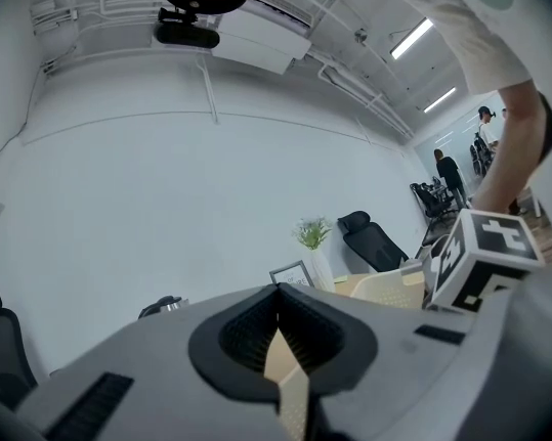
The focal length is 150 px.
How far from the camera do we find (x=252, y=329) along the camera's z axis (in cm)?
8.2

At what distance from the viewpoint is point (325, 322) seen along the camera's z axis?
0.218ft

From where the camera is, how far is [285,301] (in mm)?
101

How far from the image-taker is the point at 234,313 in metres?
0.072

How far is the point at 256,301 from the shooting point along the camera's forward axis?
0.089 m

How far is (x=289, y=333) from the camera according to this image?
0.100 m
